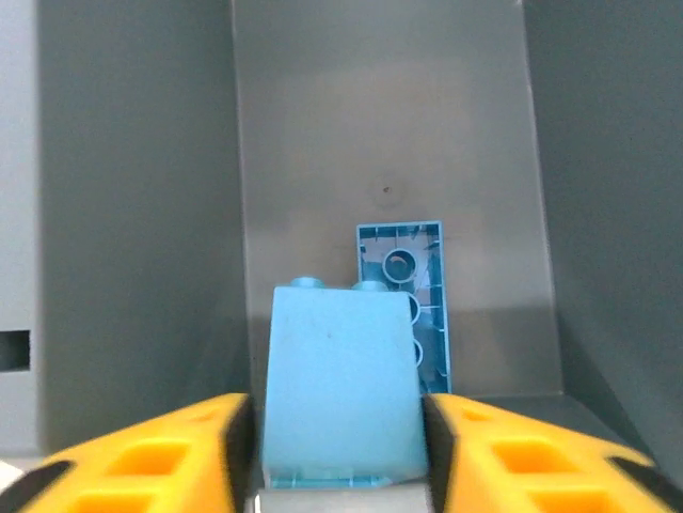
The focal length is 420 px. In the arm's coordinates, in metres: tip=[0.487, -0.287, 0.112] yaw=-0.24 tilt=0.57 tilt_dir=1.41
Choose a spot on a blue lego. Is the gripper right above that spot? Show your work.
Blue lego: pixel (343, 416)
Spot straight below the gripper: (338, 416)
Error right in the picture ≈ 0.001 m
Error up in the picture ≈ 0.001 m
Picture right, in the arm's axes = (cos(yaw), sin(yaw)) = (cos(-0.24), sin(-0.24)) = (0.971, -0.238)
Picture up, in the arm's axes = (-sin(yaw), cos(yaw)) = (0.238, 0.971)
Move = error right * picture right + error up * picture up = 0.001 * (0.971, -0.238) + 0.001 * (0.238, 0.971) = (0.001, 0.001) m
New position = tip + move = (0.487, -0.287) + (0.001, 0.001) = (0.488, -0.286) m
Length of the move = sqrt(0.001^2 + 0.001^2) = 0.001 m
Lined up (within 0.02 m)? 0.001 < 0.02, so yes
